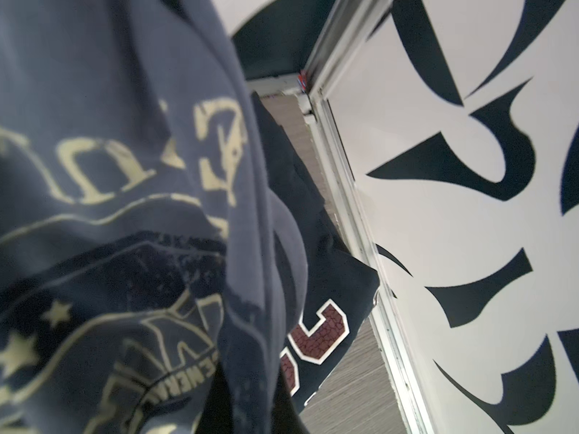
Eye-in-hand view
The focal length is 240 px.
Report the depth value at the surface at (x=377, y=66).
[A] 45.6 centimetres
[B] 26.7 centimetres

B

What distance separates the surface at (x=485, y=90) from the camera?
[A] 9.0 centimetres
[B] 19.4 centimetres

B

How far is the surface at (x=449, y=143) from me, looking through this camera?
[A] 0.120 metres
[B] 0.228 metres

B

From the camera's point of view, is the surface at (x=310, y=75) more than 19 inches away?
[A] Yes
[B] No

B

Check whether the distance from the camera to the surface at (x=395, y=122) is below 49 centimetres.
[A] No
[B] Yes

B

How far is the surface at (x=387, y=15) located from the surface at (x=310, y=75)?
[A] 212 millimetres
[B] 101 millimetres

B

